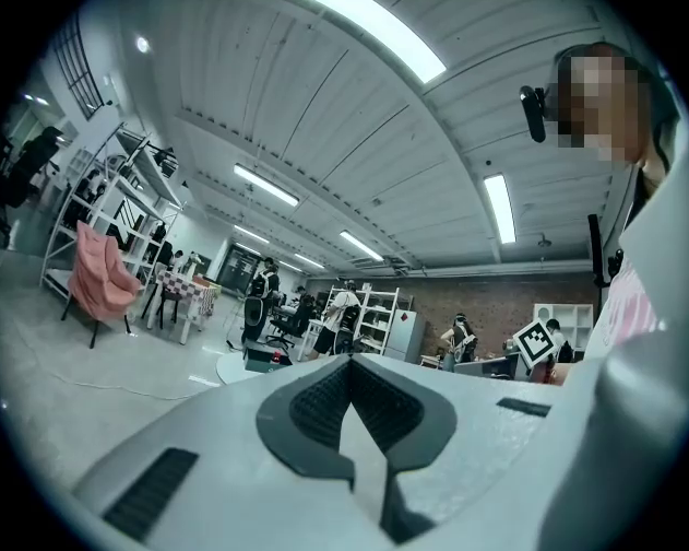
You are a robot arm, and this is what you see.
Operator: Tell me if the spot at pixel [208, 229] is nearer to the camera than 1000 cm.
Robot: yep
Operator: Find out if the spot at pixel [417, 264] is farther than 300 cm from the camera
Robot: yep
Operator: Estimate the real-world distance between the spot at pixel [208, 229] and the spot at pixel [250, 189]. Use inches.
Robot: ~122.2 in
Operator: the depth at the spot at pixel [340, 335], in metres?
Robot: ~2.305 m
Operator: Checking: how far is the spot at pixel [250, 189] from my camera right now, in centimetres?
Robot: ~257.1 cm
